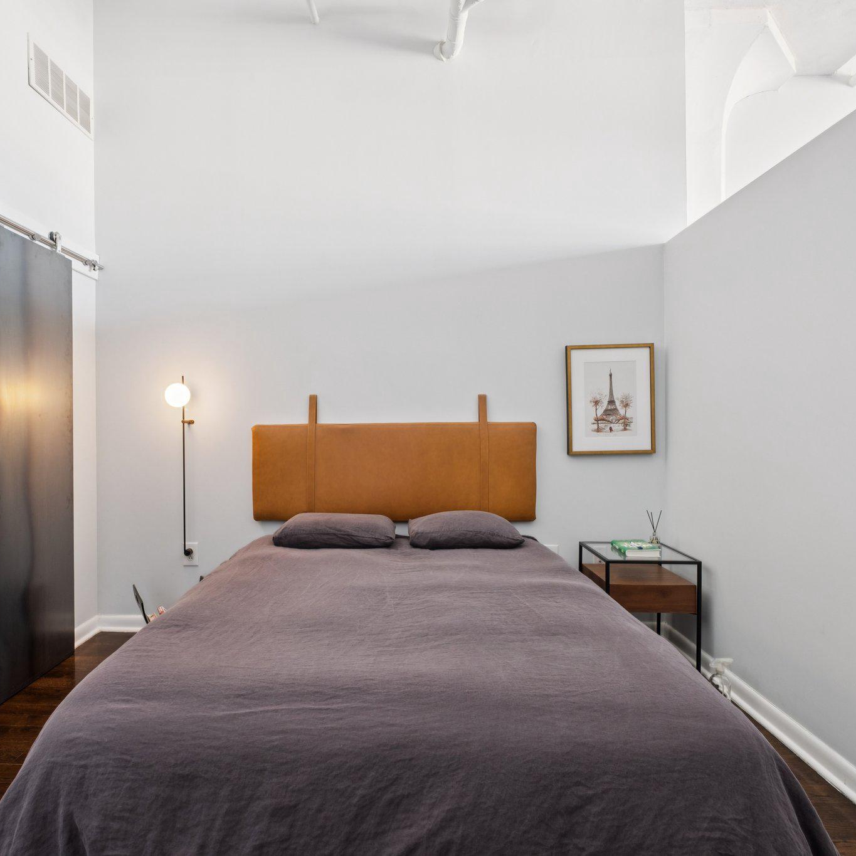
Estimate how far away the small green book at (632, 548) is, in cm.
284.6
